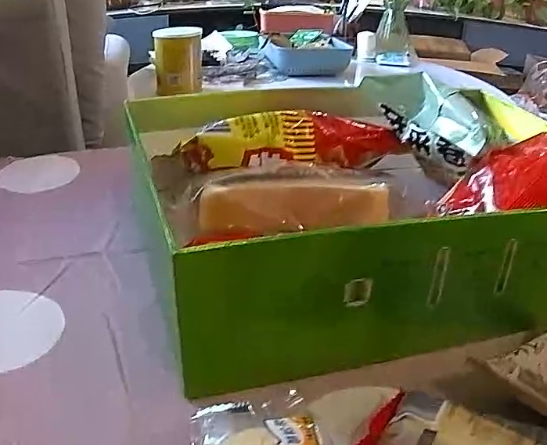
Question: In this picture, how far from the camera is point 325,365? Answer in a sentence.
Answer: Relative to the camera, point 325,365 sits at a depth of 237 millimetres.

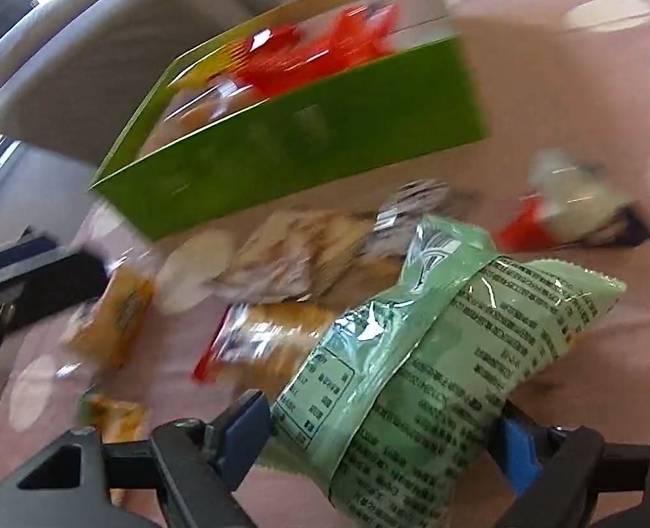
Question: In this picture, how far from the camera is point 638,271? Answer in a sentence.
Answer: Relative to the camera, point 638,271 sits at a depth of 164 millimetres.

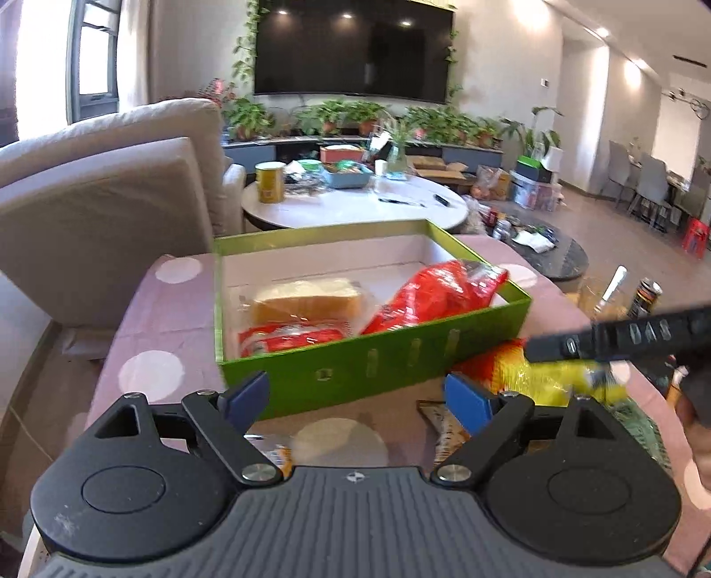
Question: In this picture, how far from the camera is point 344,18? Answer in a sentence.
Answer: Relative to the camera, point 344,18 sits at a depth of 1797 millimetres.

